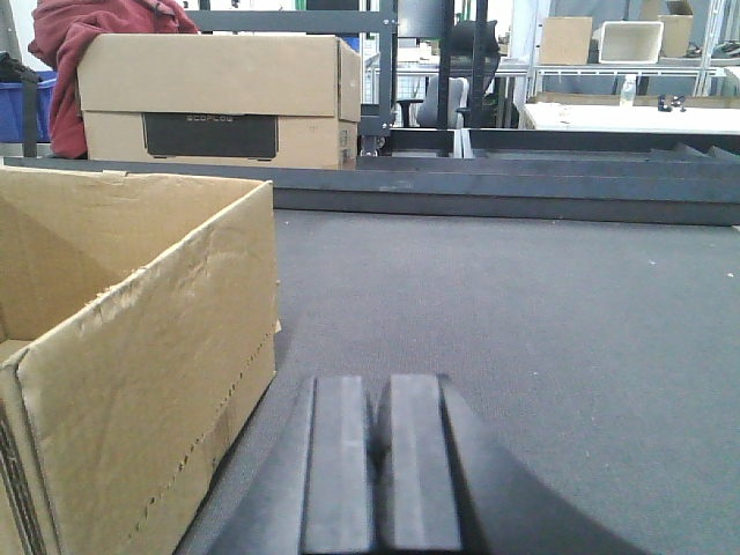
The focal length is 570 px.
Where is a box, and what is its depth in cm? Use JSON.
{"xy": [204, 98], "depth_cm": 94.4}
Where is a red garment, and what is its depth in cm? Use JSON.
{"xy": [65, 23], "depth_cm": 96.3}
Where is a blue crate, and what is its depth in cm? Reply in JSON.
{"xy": [12, 91], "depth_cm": 136.6}
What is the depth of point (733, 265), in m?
0.78
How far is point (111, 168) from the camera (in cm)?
101.7
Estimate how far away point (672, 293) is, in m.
0.71
